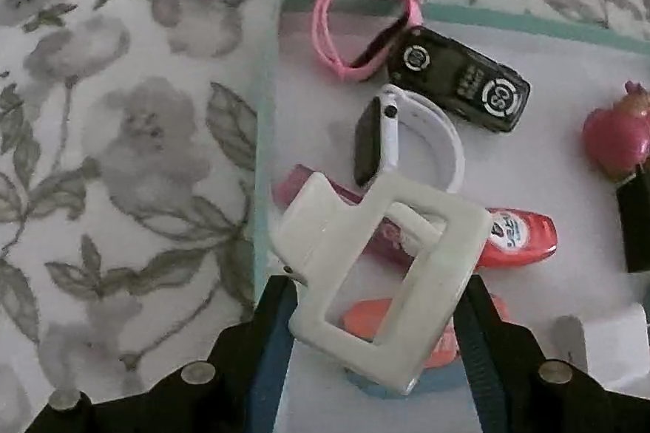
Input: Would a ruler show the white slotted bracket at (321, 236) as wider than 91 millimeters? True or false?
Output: false
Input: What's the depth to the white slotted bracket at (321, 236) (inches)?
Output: Around 4.4 inches.
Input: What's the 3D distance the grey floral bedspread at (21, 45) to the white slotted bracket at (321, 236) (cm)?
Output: ~23.7 centimeters
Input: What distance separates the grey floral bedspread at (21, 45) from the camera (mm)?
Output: 206 millimeters.
